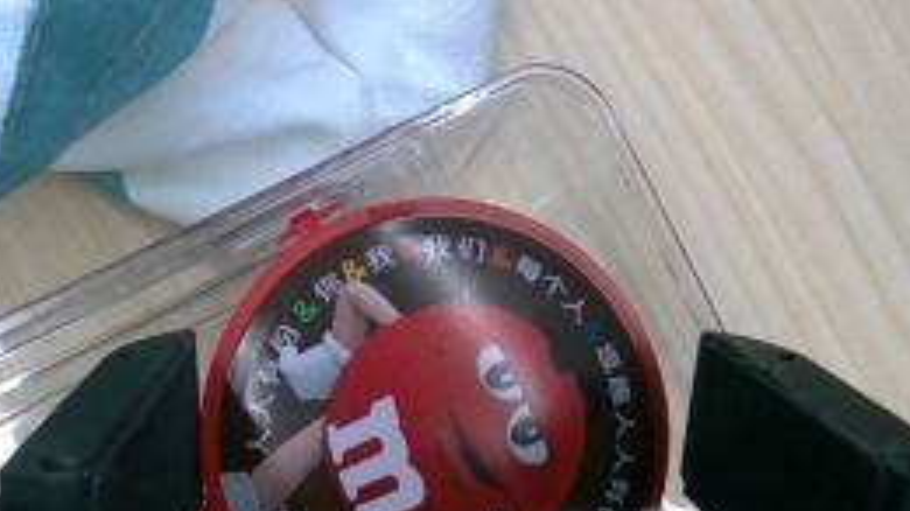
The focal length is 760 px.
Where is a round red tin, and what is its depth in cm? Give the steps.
Position in the image: (435, 397)
Opposite edges: (203, 430), (665, 443)
Size in the image = sqrt((665 - 203)^2 + (443 - 430)^2) = 462 px
Real size: about 5.2 cm
Depth = focal length * real size / size in the image = 760 * 5.2 / 462 = 8.6 cm
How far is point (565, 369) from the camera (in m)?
0.09
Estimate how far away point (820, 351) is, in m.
0.20
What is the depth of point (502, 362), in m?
0.08
